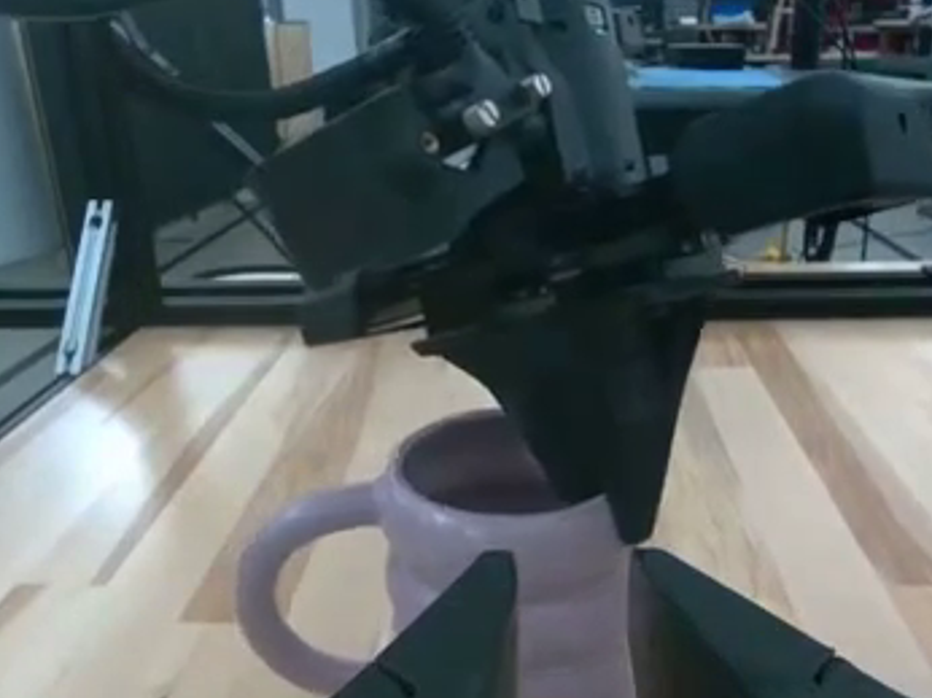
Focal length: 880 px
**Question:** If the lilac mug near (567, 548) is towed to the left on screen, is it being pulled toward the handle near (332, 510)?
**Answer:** yes

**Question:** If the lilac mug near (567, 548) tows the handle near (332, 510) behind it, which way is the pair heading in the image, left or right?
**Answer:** right

